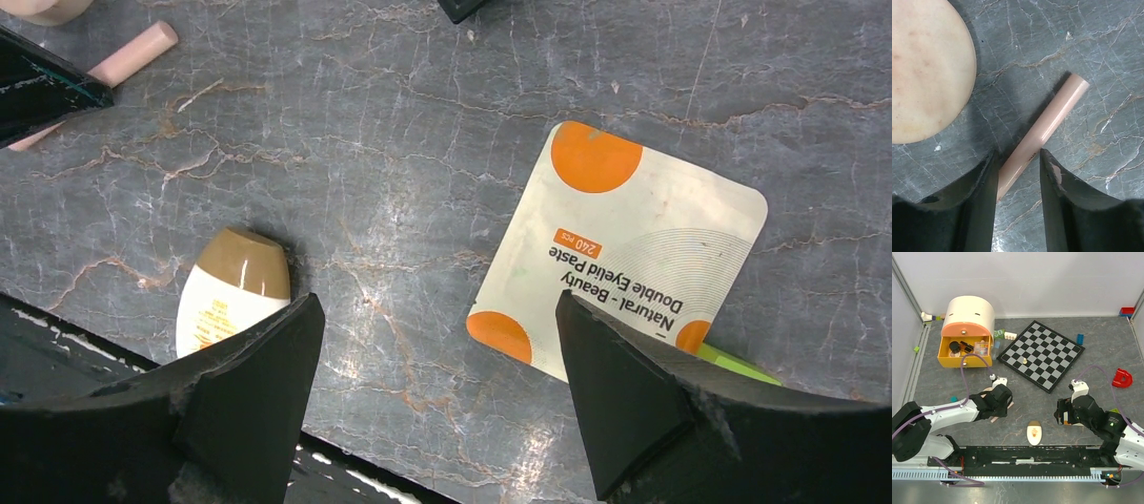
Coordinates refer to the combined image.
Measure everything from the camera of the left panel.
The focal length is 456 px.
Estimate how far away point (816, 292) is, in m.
0.192
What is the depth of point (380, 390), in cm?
23.8
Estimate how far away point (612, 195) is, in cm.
20.6
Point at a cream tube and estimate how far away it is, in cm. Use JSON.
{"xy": [232, 293], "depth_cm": 22.7}
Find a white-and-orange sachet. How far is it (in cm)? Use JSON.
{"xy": [631, 252], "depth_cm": 20.4}
